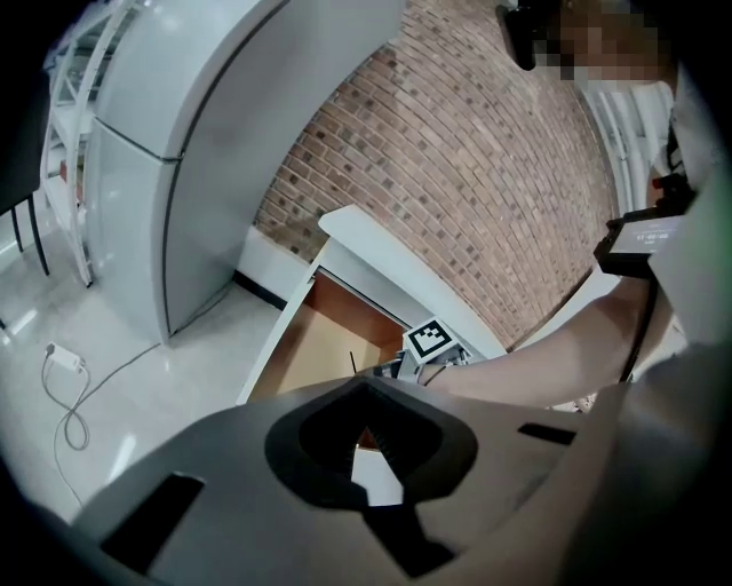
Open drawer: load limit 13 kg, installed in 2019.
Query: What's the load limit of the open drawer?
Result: 13 kg
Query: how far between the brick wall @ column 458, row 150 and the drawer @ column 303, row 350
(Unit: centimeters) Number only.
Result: 100.8
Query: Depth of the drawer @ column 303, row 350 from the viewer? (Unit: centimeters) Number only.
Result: 37.3
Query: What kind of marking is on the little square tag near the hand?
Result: A black and white square code
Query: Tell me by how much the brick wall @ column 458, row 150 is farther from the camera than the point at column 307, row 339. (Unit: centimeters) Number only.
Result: 21.2
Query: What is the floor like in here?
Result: Pale, shiny and smooth
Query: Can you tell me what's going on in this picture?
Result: A fisheye view from a gripper shows a person's arm reaching down by an open drawer, with a fridge-like grey appliance and a brick wall nearby.
